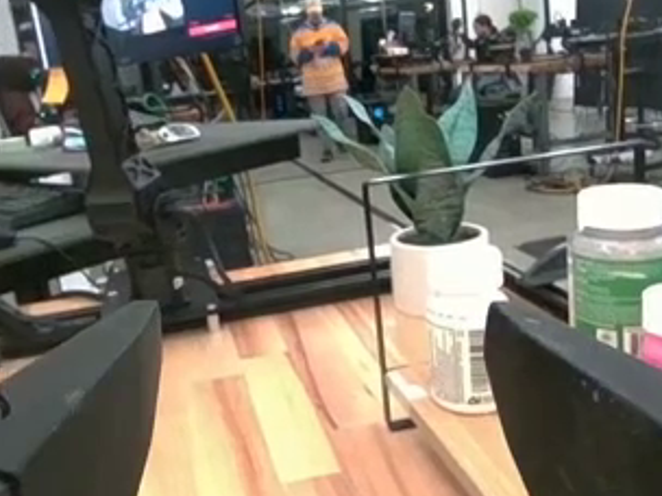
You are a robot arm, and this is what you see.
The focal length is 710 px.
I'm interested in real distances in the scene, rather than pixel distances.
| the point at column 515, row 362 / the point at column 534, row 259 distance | 0.679 m |
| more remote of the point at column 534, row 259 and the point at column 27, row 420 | The point at column 534, row 259 |
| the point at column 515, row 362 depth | 0.099 m |
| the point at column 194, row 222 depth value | 0.756 m |
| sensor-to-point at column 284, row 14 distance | 4.672 m |
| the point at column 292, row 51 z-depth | 4.650 m |
